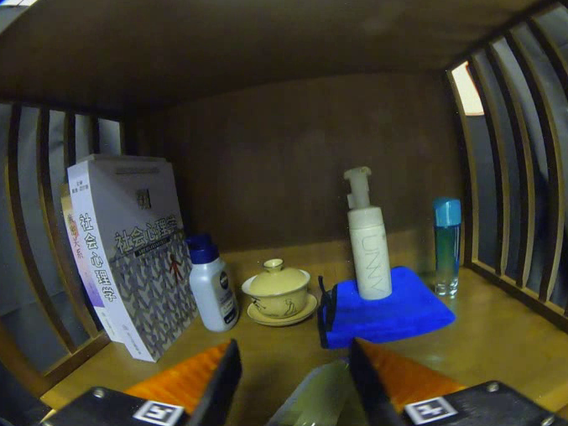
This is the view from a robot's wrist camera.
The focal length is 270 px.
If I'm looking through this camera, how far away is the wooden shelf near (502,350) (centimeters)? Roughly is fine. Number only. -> 16
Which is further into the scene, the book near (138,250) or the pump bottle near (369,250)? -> pump bottle
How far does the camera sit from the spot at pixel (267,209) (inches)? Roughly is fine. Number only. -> 16
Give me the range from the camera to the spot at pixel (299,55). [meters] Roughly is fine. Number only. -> 0.29
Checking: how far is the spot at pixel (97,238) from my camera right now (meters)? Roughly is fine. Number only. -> 0.21
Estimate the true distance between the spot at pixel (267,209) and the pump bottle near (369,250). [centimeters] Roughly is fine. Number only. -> 16
